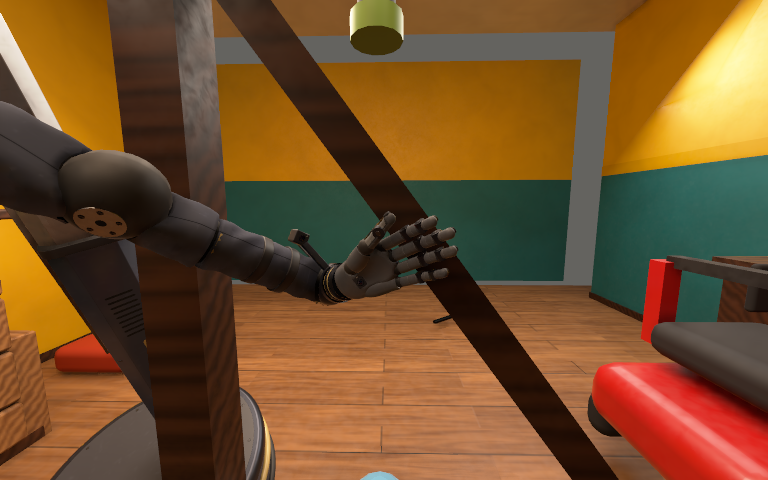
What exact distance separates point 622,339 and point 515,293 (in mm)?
1132

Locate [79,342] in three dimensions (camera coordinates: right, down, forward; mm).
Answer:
(-1885, 635, 1755)

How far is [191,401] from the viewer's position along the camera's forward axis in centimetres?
45.3

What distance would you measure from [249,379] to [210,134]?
161.4 centimetres

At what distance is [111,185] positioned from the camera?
0.273 meters

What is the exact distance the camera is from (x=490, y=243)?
3.662m

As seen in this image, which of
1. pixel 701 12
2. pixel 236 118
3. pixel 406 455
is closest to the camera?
pixel 406 455

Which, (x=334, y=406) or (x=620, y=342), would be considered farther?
(x=620, y=342)

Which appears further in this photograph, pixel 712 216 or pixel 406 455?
pixel 712 216

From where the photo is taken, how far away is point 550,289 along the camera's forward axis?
3.340 m

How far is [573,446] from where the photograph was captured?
17.45 inches

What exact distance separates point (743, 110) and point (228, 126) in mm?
4569

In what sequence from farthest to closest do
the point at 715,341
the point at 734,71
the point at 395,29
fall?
the point at 734,71, the point at 715,341, the point at 395,29

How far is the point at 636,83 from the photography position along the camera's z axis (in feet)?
8.172

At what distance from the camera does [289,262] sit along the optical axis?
1.426 feet

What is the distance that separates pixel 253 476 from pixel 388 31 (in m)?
1.178

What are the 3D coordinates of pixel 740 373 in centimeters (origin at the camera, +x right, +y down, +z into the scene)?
(93.4, 35.0, 74.3)

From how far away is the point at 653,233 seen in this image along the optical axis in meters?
2.330

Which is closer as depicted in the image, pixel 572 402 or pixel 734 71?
pixel 572 402

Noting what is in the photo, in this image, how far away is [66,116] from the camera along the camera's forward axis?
195.8 centimetres

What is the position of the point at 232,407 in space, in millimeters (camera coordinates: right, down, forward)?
(-279, 309, 522)

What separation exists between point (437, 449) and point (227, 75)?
425.9cm

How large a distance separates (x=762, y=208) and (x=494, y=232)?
2144 millimetres
